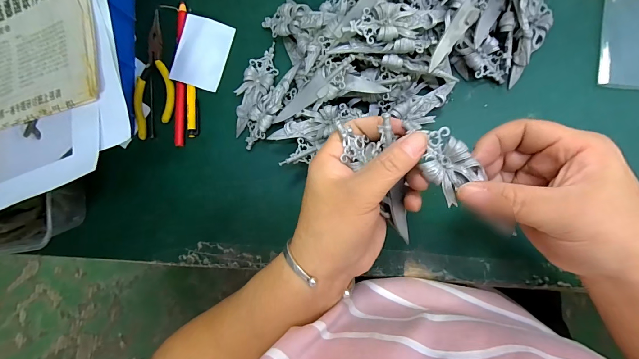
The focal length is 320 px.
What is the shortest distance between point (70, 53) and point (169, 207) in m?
0.165

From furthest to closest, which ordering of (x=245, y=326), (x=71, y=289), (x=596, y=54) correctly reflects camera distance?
(x=71, y=289)
(x=596, y=54)
(x=245, y=326)

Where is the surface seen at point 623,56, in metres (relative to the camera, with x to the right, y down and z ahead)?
(0.277, -0.112, 0.292)

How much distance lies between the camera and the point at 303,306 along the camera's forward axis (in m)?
0.211

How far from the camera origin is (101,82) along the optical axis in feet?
0.809

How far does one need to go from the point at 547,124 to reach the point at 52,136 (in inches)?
14.21

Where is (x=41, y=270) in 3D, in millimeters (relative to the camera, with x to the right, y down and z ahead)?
(-1058, 346, 1180)

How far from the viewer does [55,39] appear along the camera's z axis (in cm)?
25.2

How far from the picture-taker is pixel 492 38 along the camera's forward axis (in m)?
0.285

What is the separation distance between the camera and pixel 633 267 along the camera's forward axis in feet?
0.561

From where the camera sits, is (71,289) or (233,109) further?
(71,289)

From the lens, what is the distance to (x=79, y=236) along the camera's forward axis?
0.345 meters

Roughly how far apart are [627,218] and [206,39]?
372 millimetres

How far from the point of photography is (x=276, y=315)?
0.211 metres

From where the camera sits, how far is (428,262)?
0.302 metres

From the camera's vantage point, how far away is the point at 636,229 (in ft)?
0.550

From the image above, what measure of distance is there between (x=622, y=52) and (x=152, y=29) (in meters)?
0.469

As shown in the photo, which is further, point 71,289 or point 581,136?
point 71,289

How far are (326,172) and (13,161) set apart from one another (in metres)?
0.267

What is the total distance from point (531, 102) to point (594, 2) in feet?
0.349

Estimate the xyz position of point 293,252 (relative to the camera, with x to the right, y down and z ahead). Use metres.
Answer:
(-0.017, 0.049, 0.209)

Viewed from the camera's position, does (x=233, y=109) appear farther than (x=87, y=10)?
Yes

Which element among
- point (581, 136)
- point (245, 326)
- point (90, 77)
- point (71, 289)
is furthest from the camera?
point (71, 289)
